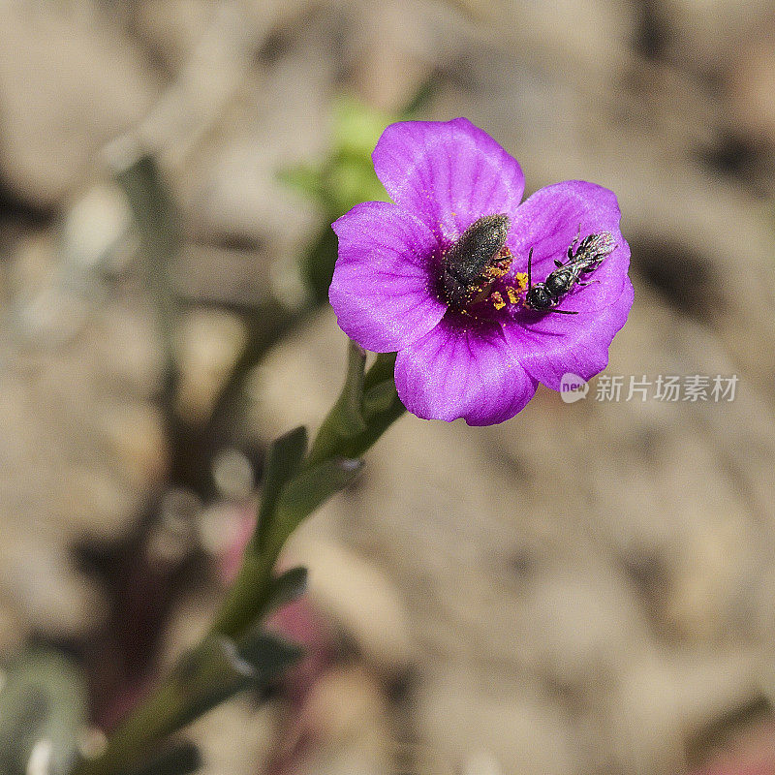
the purple flower located at (478,275) grip opening	2.0cm
the pink-purple petal located at (448,174) measured width	1.0cm
real distance the green leaf located at (228,671) to the pink-purple petal located at (448,174)	3.8cm
the green leaf located at (228,671) - width	0.5cm
the green leaf located at (228,671) distance to camera	9.5cm
camera range to the purple flower located at (478,275)	8.3cm
